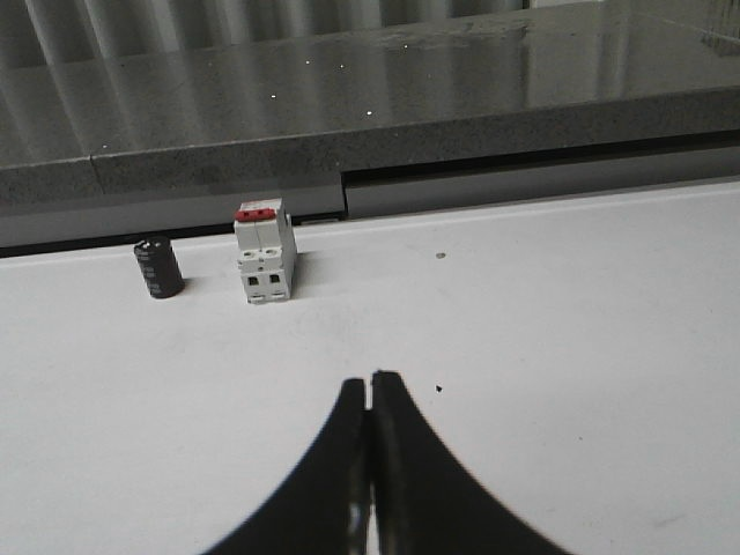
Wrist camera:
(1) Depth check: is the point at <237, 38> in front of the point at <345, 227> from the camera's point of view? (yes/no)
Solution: no
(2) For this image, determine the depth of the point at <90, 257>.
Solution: 57.8 centimetres
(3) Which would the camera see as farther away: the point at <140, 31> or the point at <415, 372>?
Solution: the point at <140, 31>
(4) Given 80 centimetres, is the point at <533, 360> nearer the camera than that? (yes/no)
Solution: yes
